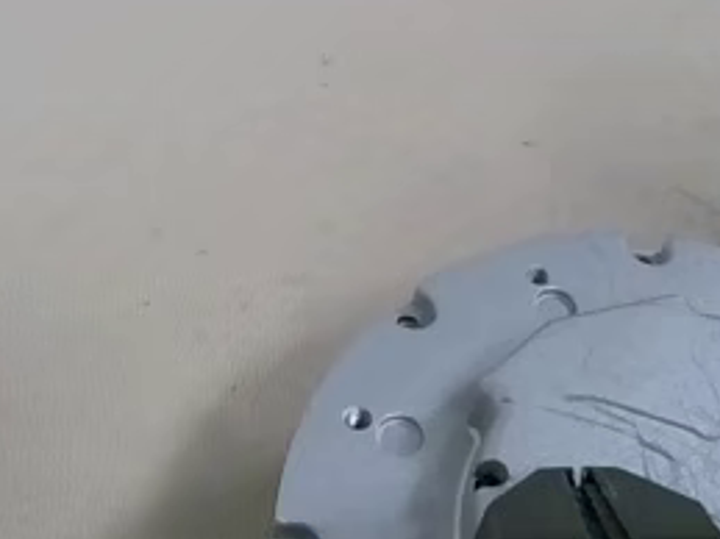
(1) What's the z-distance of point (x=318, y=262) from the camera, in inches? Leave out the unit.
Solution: 6.8
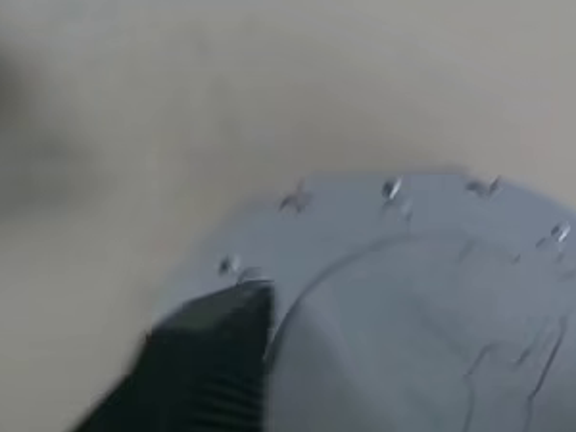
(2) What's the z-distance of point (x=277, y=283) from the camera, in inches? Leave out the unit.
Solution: 4.2
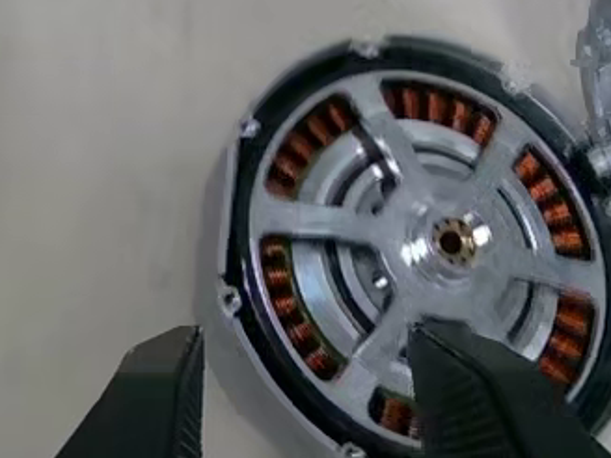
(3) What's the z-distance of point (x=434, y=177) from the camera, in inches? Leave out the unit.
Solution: 6.2
